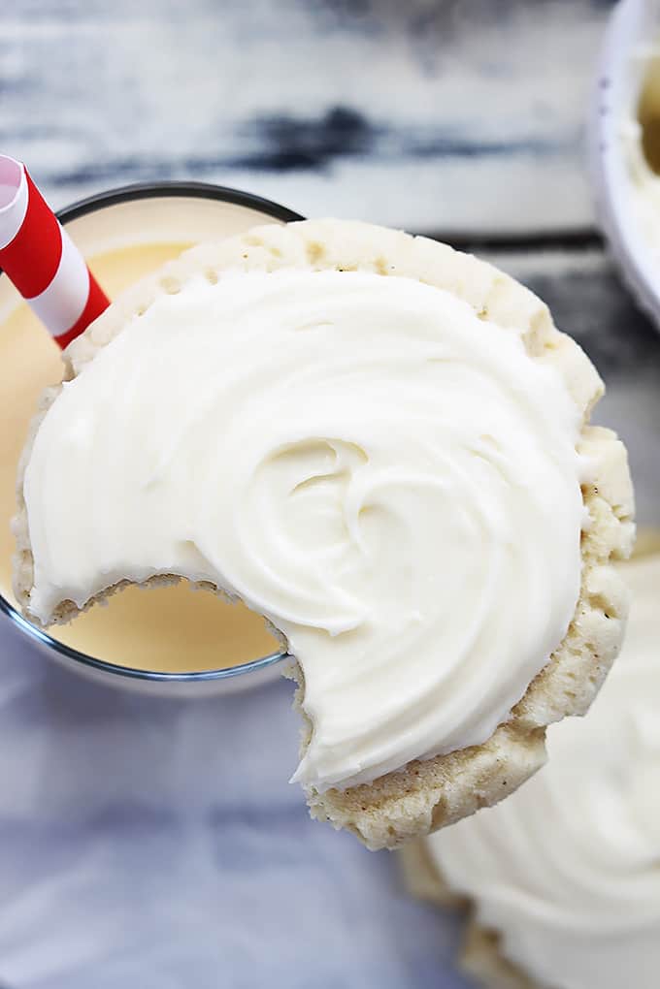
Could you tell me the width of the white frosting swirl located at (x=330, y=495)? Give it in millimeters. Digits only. 72
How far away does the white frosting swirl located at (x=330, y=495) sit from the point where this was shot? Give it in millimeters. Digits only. 232
